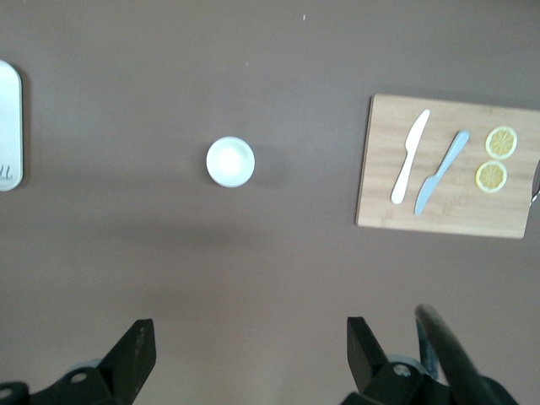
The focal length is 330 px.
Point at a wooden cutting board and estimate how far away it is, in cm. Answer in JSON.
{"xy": [458, 207], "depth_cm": 60.8}
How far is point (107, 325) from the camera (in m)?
0.635
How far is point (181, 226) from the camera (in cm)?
61.3
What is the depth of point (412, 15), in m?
0.568
